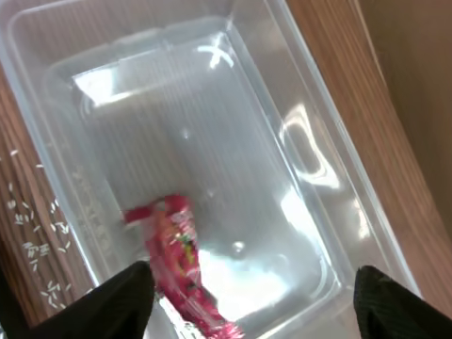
- Report the distance the red wrapper @ (x=166, y=217) lies ahead of the fingertips along the gripper's heading. Give it in centimetres.
= 11.3
- lateral delta fingertips to the red wrapper @ (x=166, y=217)
Give it in centimetres. Positive means right.
= -6.5
